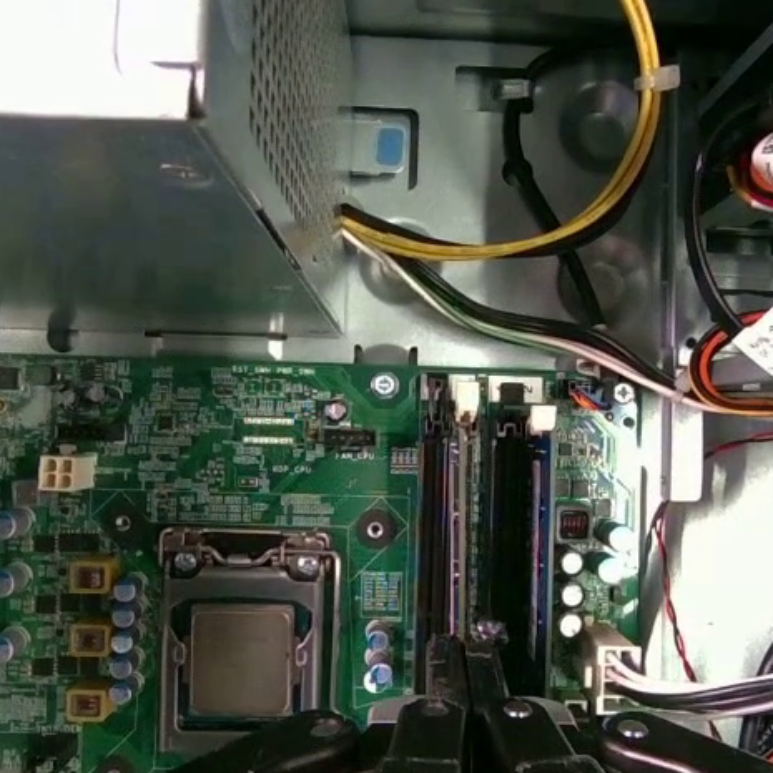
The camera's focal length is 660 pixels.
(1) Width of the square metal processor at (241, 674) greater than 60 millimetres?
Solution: no
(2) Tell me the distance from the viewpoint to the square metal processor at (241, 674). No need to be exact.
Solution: approximately 190 millimetres
